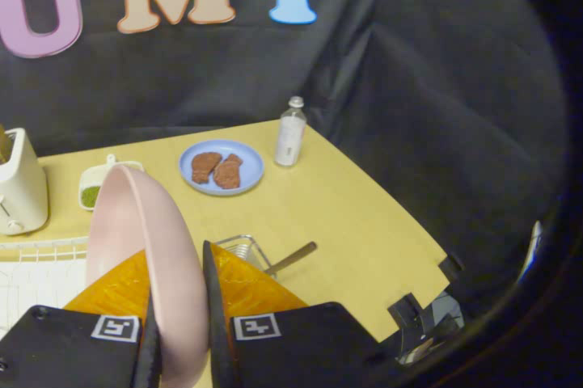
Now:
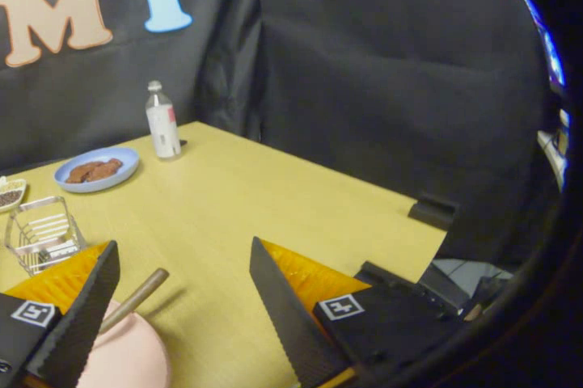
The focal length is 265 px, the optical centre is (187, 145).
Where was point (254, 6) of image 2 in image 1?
[369, 13]
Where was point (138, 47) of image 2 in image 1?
[258, 33]
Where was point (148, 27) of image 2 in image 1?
[272, 16]
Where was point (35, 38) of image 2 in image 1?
[155, 5]
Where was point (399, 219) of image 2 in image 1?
[432, 266]
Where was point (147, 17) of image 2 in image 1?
[273, 4]
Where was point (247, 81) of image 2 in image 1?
[345, 85]
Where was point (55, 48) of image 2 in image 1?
[174, 19]
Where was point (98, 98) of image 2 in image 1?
[209, 77]
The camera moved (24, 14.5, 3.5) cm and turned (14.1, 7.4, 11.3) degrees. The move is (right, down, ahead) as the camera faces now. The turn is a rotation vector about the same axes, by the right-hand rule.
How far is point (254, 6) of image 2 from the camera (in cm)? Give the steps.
Match in image 1: (369, 13)
Lens distortion: too large to triangulate
Depth by eye ≈ 95.5 cm
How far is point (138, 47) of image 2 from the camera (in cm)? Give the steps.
Match in image 1: (258, 33)
Lens distortion: too large to triangulate
Depth by eye ≈ 87.5 cm
